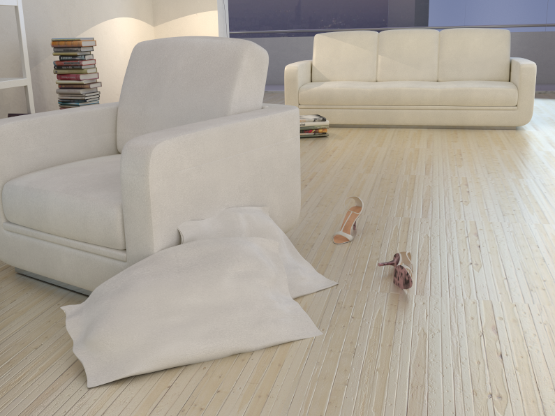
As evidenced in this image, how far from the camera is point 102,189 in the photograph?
79.9 inches

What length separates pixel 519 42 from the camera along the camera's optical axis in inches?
314

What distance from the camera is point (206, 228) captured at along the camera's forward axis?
6.59 feet

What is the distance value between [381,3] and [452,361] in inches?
544

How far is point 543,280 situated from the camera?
7.19 ft

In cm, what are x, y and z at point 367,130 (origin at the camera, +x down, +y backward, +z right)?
(-68, -546, 80)

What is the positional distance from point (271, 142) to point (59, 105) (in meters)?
2.80

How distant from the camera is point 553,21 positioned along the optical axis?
7.83 metres

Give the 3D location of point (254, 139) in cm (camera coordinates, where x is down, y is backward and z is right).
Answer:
(-25, -220, -8)

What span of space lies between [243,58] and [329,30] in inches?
302

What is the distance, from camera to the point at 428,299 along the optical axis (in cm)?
206

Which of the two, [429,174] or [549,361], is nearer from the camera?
[549,361]

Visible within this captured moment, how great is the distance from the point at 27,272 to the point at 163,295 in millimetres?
863

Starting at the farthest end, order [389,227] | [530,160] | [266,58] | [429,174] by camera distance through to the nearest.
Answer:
1. [530,160]
2. [429,174]
3. [389,227]
4. [266,58]

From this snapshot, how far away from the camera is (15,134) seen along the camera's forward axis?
2276mm

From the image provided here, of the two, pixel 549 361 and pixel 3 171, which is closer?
pixel 549 361

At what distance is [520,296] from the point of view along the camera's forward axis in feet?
6.80

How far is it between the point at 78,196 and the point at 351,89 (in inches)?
154

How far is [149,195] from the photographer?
1814 millimetres

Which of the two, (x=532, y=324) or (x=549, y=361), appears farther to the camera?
(x=532, y=324)

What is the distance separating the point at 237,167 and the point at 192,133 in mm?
264

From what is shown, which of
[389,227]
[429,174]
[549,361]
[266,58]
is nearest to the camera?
[549,361]

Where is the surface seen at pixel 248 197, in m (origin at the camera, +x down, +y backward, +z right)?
(-0.04, -2.21, -0.10)
